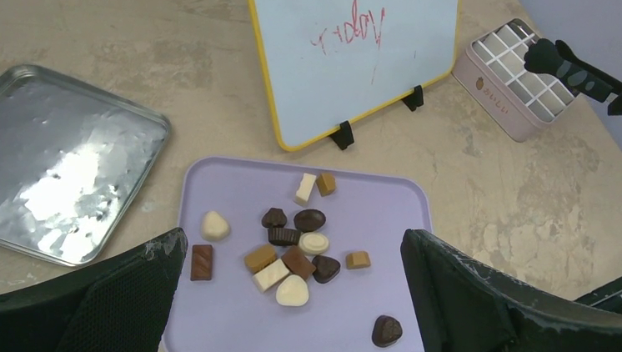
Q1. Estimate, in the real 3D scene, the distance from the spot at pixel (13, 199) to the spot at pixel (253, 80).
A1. 29.6 centimetres.

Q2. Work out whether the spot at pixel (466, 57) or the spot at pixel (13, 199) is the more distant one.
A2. The spot at pixel (466, 57).

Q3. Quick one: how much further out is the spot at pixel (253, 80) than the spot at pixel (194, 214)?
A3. 10.1 centimetres.

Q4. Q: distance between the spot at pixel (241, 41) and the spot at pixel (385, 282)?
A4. 38.3 centimetres.

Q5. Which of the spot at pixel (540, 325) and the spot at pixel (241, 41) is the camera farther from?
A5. The spot at pixel (241, 41).

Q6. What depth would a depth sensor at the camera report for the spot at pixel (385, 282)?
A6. 41.7 centimetres.

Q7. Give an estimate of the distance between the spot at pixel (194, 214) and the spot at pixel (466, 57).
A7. 48.6 centimetres.

